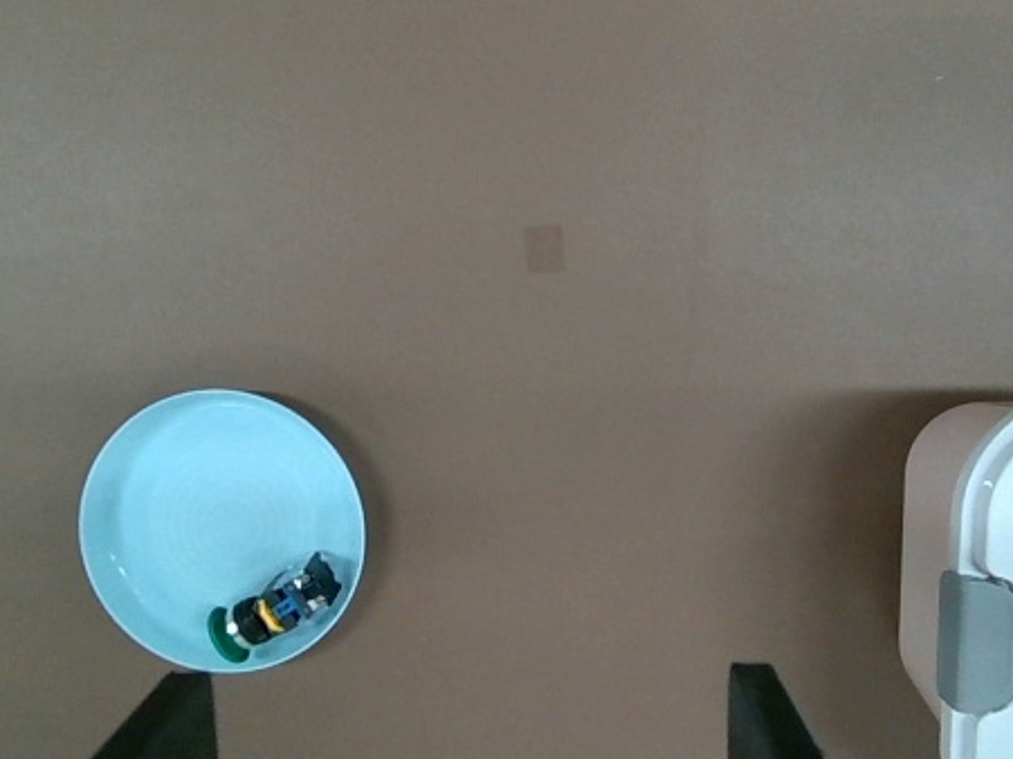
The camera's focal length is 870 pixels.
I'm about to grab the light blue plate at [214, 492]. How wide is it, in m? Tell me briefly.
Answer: Measured across, the light blue plate at [214, 492] comes to 0.185 m.
